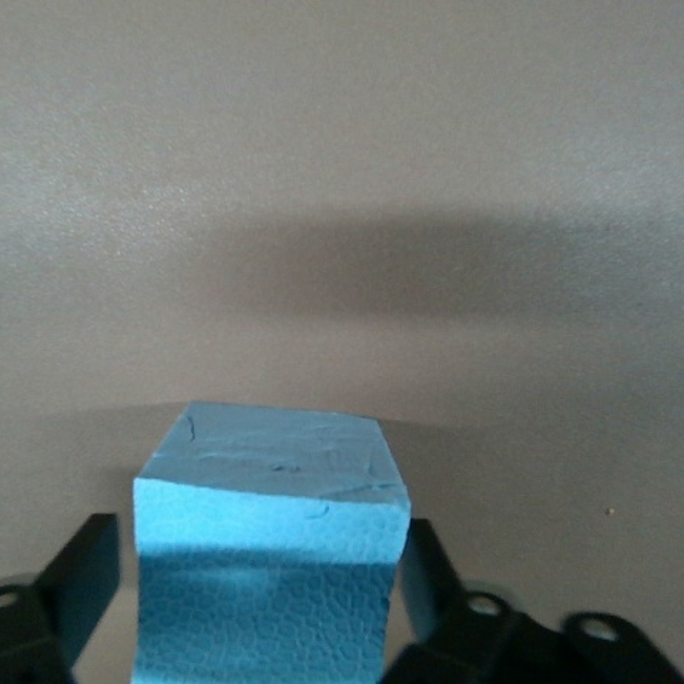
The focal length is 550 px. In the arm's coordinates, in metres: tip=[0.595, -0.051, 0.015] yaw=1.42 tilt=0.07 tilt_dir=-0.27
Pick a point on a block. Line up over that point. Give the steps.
Block: at (261, 557)
Going straight down, the gripper lands at: (260, 556)
Gap right in the image ≈ 0.004 m
Gap up in the image ≈ 0.025 m
Image right, in the arm's axes = (cos(yaw), sin(yaw)) = (cos(1.42), sin(1.42)) = (0.150, 0.989)
Image up, in the arm's axes = (-sin(yaw), cos(yaw)) = (-0.989, 0.150)
Move = gap right × image right + gap up × image up = 0.004 × (0.150, 0.989) + 0.025 × (-0.989, 0.150) = (-0.024, 0.008) m
New position = tip + move = (0.595, -0.051) + (-0.024, 0.008) = (0.571, -0.043) m
Distance to move = √((-0.024)² + 0.008²) = 0.025 m
Lined up to begin with (within 0.02 m)? 0.025 ≥ 0.02, so no
